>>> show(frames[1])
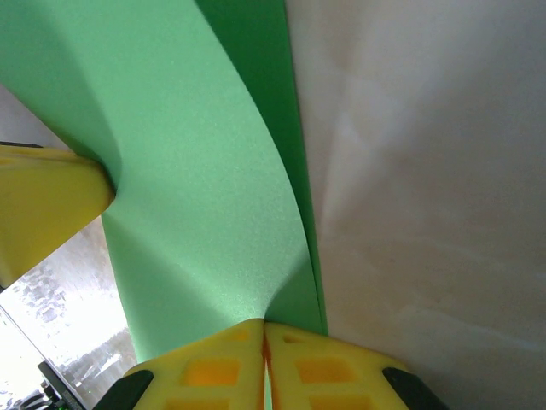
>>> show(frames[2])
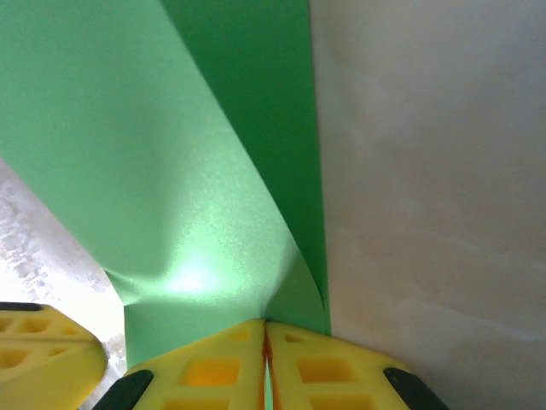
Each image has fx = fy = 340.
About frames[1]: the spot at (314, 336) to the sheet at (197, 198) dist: 4.4 cm
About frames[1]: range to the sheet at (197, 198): 8.4 cm
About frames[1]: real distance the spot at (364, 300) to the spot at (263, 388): 2.6 cm
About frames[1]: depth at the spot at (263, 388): 6.4 cm
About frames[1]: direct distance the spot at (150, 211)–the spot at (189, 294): 2.9 cm
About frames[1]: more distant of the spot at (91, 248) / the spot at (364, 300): The spot at (91, 248)
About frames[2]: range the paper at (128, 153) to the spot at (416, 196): 7.5 cm
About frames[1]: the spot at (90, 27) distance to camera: 8.5 cm
